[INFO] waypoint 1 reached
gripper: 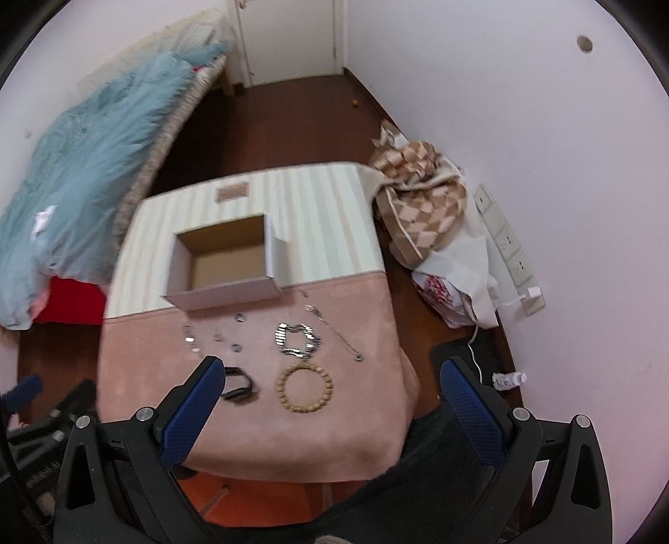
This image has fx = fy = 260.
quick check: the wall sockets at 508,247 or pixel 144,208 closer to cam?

It's pixel 144,208.

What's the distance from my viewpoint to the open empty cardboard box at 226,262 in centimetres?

Around 43.2 cm.

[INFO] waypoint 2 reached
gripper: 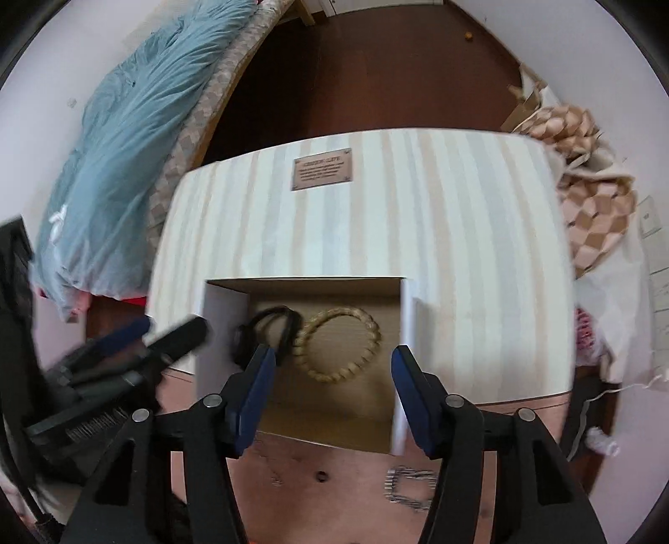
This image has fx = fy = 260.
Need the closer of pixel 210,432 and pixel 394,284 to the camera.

Going with pixel 210,432.

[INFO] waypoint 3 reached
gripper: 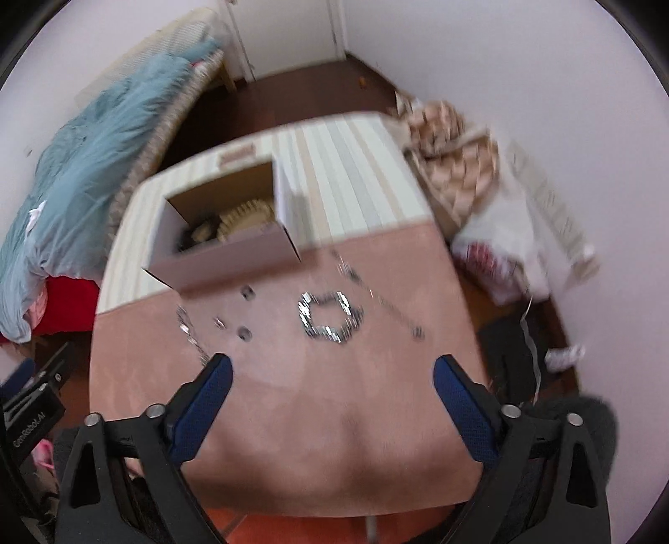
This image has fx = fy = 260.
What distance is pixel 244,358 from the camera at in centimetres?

I'd estimate 25.8 cm.

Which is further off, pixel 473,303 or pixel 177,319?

Pixel 473,303 sits farther back.

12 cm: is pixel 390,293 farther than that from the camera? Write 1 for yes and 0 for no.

1

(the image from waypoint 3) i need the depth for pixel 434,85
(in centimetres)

The camera is 80.2 cm from pixel 434,85.

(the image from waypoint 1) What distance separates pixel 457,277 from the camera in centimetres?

Pixel 457,277 sits about 67.5 cm away.

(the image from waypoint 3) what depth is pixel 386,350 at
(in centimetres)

Its depth is about 24.4 cm.

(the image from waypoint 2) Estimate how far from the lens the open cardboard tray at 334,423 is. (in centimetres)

Roughly 20.0 cm.

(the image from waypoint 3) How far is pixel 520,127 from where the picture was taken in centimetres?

48.1 cm.

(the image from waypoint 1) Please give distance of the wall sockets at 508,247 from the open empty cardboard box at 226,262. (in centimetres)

Roughly 75.8 cm in a straight line.

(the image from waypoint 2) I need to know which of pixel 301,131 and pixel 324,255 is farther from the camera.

Pixel 301,131, it's more distant.

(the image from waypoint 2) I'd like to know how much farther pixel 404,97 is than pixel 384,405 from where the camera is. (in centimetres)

Around 58.9 cm, I think.

